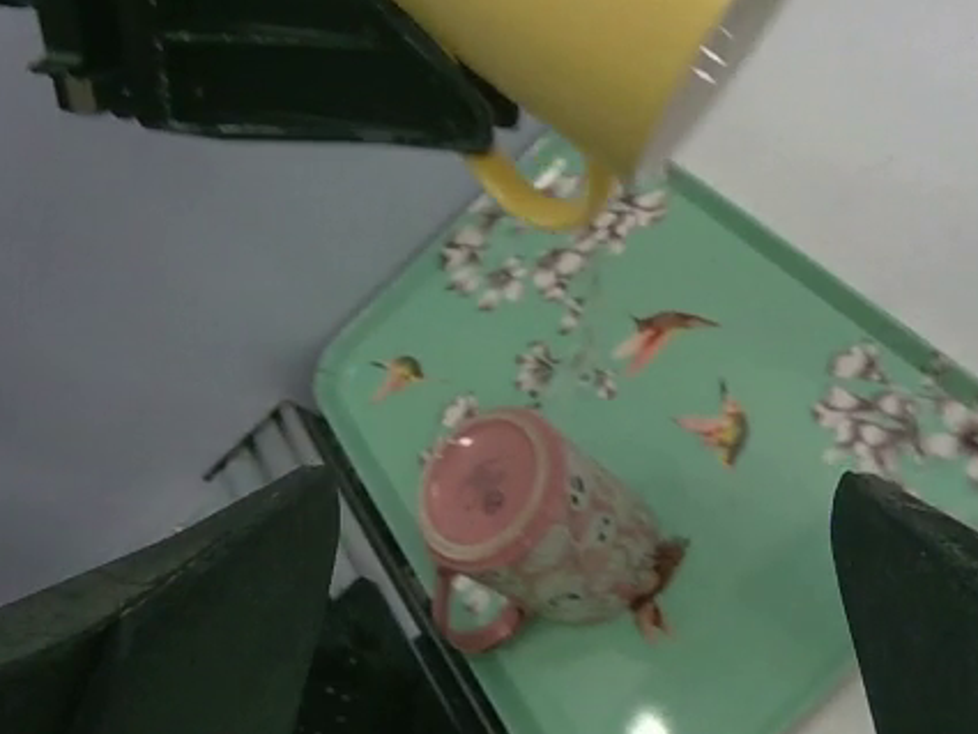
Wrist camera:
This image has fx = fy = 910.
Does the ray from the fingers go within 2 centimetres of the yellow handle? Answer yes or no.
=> no
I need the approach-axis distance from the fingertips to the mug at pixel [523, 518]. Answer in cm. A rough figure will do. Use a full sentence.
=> In the gripper's forward direction, the gap from the tips to the mug at pixel [523, 518] measures 14 centimetres.
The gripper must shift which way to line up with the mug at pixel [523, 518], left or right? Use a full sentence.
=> Horizontally, the mug at pixel [523, 518] is offset from the gripper to the left.
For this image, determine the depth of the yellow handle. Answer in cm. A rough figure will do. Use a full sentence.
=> The yellow handle sits 24 centimetres from the camera.
